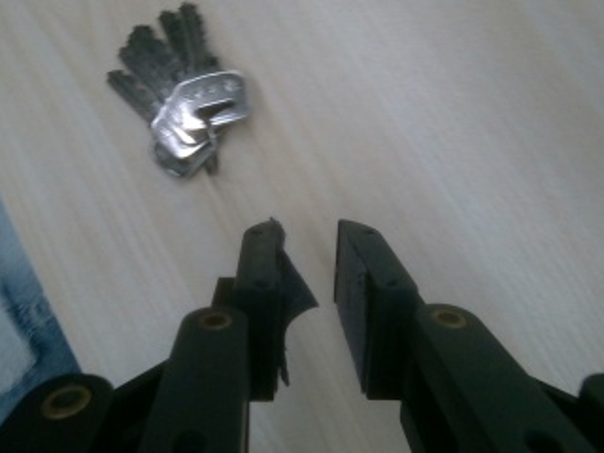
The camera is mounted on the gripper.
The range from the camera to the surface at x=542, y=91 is 138 mm.
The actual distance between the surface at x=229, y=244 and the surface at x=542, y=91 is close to 115 mm.
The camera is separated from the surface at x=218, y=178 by 147 mm.
